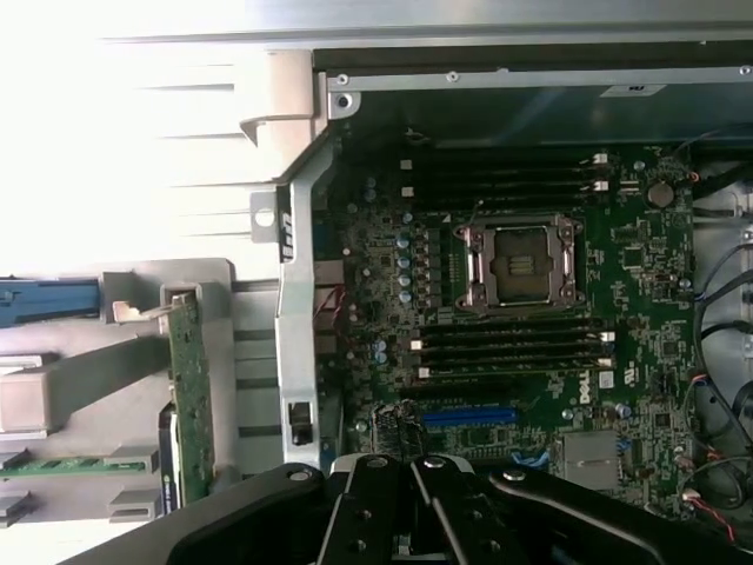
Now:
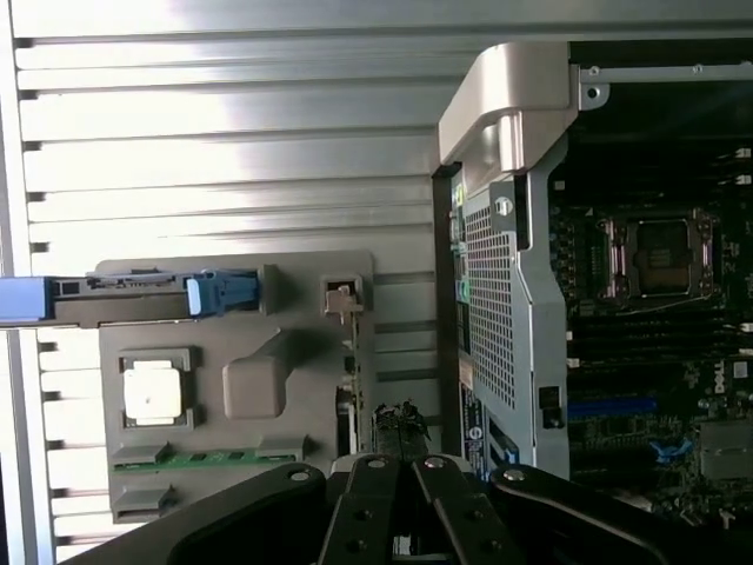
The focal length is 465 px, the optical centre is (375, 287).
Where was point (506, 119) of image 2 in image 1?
[259, 129]
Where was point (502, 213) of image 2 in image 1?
[265, 224]
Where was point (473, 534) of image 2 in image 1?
on the gripper
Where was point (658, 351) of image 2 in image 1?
[519, 360]
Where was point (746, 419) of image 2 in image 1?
[612, 430]
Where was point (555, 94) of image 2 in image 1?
[301, 104]
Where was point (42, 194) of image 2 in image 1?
out of view
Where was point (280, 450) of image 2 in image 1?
[131, 457]
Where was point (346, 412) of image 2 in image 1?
[169, 421]
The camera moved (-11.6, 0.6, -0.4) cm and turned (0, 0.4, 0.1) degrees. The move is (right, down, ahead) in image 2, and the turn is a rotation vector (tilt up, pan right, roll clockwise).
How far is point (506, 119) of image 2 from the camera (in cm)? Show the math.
Match in image 1: (259, 129)
Lens distortion: small
With the camera's turn undone = (259, 129) rotated by (0, -0.4, -0.1) degrees = (255, 129)
Shift in x = 255 - 506 = -251 px
Pixels from centre = 255 - 375 = -120 px
Depth = (focal length * move right - pixels from centre * move ahead) / shift = (465 * (-11.6) - (-120) * (-0.4)) / (-251) = (-5394 - 48) / (-251) = -5442 / (-251) = 21.7 cm
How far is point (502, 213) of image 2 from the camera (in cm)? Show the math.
Match in image 1: (265, 224)
Lens distortion: small
With the camera's turn undone = (265, 224) rotated by (0, -0.4, -0.1) degrees = (261, 224)
Shift in x = 261 - 502 = -241 px
Pixels from centre = 261 - 375 = -114 px
Depth = (focal length * move right - pixels from centre * move ahead) / shift = (465 * (-11.6) - (-114) * (-0.4)) / (-241) = (-5394 - 45.6) / (-241) = -5439.6 / (-241) = 22.6 cm
